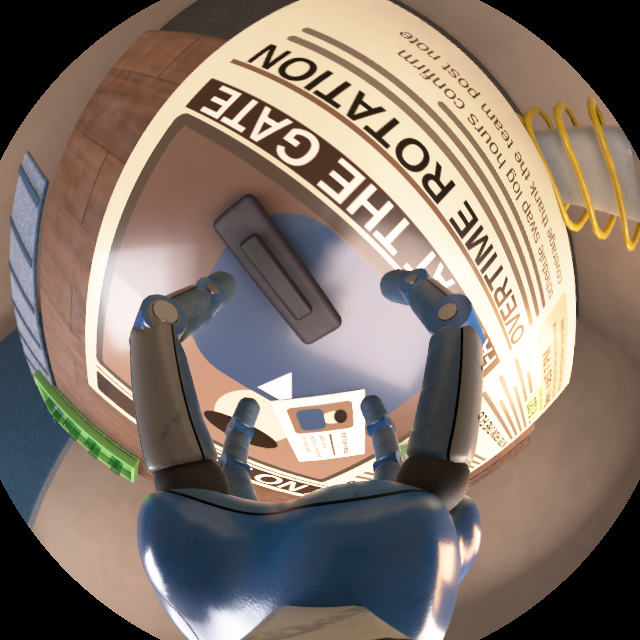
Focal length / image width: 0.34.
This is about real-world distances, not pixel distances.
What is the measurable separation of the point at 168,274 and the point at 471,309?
0.298 m

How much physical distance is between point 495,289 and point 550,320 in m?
0.266

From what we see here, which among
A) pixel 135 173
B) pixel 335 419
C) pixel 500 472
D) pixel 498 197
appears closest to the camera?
pixel 135 173

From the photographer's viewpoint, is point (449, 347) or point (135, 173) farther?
point (135, 173)

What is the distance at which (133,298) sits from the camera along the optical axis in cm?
23.2

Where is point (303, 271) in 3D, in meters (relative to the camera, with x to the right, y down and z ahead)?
(-0.017, -0.049, 0.214)

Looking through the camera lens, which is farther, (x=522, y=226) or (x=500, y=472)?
(x=500, y=472)

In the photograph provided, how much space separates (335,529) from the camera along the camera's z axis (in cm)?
1.8

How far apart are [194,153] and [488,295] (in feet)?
1.432

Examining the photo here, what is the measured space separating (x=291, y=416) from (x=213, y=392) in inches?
5.40

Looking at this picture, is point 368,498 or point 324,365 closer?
point 368,498

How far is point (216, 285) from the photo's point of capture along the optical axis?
0.092 meters

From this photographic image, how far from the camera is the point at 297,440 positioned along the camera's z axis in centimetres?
37.2

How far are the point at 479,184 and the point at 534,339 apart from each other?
1.213ft

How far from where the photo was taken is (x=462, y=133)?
15.5cm

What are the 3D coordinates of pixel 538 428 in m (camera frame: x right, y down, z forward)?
(2.254, 1.119, 1.181)

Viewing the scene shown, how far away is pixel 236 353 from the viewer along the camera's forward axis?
279 mm

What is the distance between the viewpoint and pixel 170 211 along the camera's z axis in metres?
0.189

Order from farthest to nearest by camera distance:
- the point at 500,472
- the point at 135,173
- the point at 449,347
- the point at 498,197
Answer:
the point at 500,472, the point at 498,197, the point at 135,173, the point at 449,347

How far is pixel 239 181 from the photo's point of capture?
185mm

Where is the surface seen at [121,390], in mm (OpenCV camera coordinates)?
(-443, 157, 317)

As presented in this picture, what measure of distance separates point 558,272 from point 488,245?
0.857ft

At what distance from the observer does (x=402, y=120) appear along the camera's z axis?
156mm
